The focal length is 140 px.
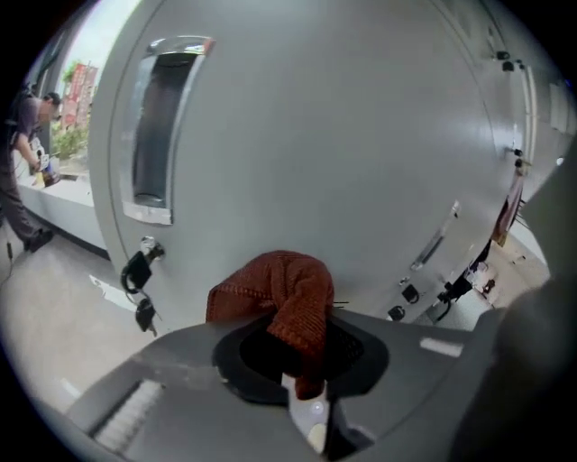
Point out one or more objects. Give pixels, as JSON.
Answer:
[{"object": "locker door", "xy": [315, 134]}]

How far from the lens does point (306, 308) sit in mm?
75

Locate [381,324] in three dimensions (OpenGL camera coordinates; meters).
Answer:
(0.047, -0.047, -0.055)

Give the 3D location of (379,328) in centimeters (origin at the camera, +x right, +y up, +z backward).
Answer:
(4.3, -4.7, -5.2)

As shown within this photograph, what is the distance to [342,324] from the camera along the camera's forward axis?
0.066 meters

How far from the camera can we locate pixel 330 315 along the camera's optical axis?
0.079 m

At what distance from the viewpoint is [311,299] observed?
0.262 feet

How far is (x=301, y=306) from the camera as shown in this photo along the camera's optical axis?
7.5 cm

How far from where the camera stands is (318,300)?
0.081 meters

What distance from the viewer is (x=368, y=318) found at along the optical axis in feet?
0.211

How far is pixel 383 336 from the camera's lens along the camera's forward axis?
4.5 cm
